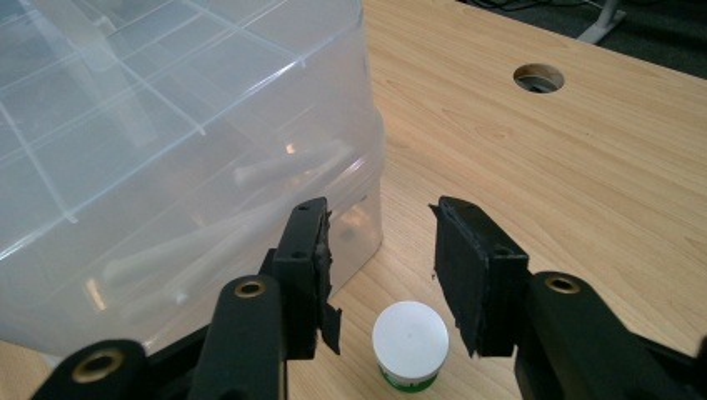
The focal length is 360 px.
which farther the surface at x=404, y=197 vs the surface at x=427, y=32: surface at x=427, y=32
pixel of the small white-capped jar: x=412, y=339
